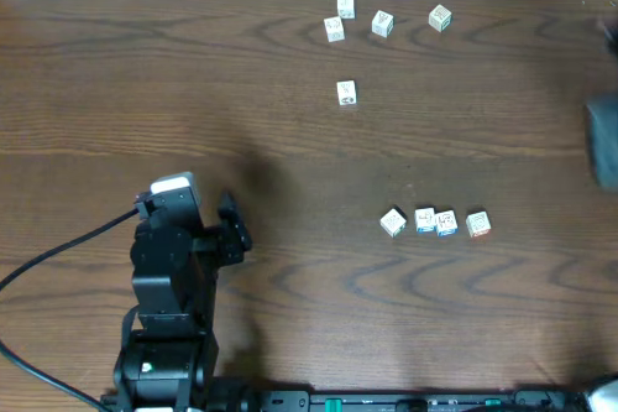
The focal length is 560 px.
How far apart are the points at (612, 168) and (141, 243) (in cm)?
43.9
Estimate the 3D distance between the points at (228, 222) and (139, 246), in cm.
12.4
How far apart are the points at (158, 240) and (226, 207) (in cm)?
12.5
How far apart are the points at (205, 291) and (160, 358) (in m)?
0.090
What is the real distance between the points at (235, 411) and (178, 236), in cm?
25.4
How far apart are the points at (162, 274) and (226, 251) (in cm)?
15.6
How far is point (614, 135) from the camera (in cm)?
46.7
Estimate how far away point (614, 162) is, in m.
0.473
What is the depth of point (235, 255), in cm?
68.0
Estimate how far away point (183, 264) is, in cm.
53.3
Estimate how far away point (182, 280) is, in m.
0.541
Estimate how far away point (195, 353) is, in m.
0.537
